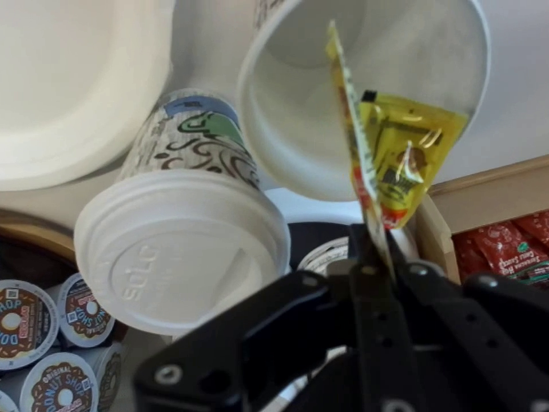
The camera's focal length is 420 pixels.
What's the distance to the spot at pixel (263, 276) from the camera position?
The spot at pixel (263, 276) sits about 17.8 centimetres away.
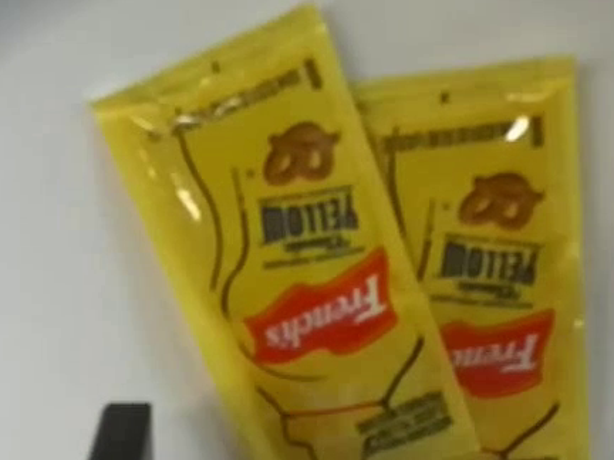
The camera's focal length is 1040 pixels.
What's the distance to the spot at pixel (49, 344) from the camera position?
The spot at pixel (49, 344) sits about 16.9 centimetres away.
